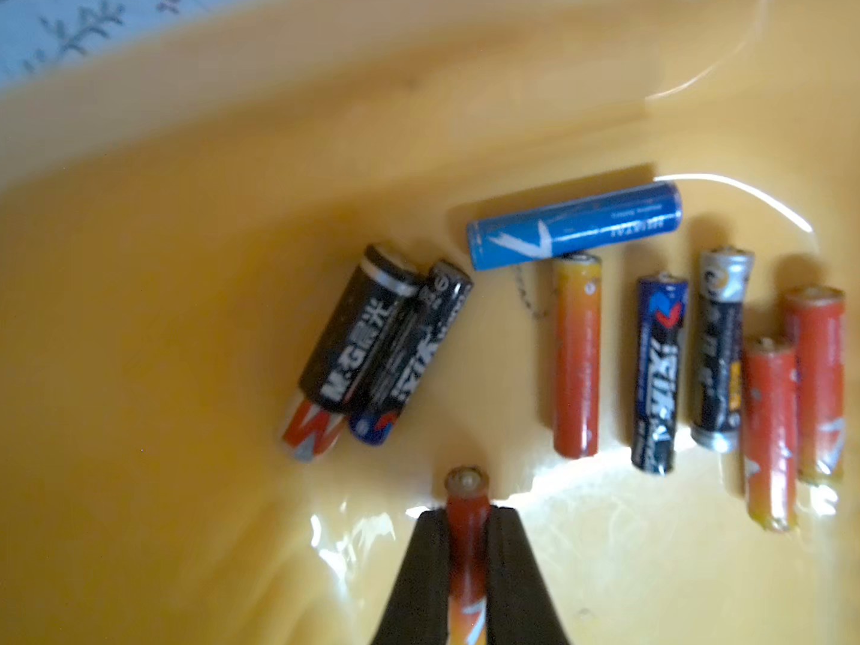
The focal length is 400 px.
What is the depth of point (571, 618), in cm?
10.5
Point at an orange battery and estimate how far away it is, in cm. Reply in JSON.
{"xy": [579, 266], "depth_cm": 8.0}
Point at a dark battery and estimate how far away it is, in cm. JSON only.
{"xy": [663, 291], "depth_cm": 8.1}
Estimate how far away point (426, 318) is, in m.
0.083
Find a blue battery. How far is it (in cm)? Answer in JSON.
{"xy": [631, 213], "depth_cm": 7.7}
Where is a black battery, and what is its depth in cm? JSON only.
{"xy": [727, 264], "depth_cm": 8.0}
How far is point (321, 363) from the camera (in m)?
0.084
